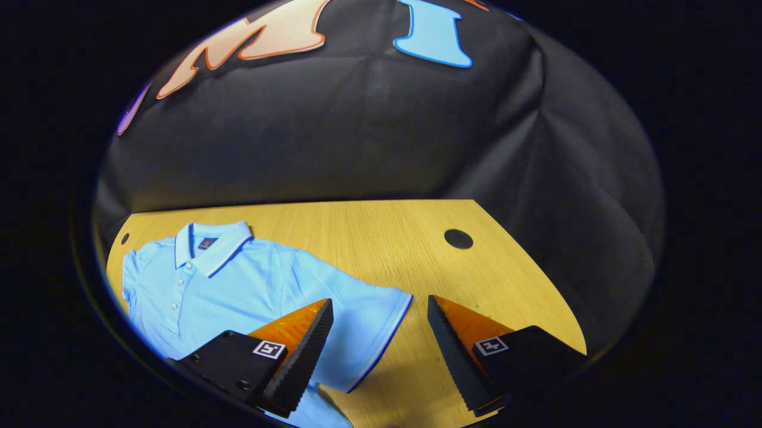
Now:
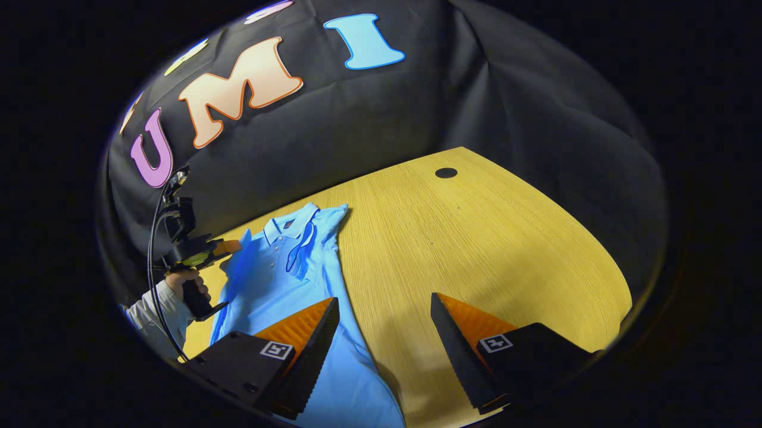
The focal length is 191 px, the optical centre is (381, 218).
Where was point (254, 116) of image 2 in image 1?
[233, 70]
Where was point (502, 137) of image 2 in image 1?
[512, 197]
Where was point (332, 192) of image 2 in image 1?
[287, 214]
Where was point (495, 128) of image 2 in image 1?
[511, 186]
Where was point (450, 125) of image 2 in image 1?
[468, 168]
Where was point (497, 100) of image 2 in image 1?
[527, 156]
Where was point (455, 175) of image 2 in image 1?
[470, 247]
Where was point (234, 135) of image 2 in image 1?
[197, 89]
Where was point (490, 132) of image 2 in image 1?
[504, 190]
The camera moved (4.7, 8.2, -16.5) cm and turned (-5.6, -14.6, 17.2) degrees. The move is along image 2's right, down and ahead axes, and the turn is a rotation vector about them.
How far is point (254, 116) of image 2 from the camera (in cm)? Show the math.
Match in image 1: (233, 70)
Lens distortion: too large to triangulate
Estimated depth ≈ 33.0 cm
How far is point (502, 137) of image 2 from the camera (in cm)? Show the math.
Match in image 1: (512, 197)
Lens distortion: too large to triangulate
Estimated depth ≈ 55.8 cm
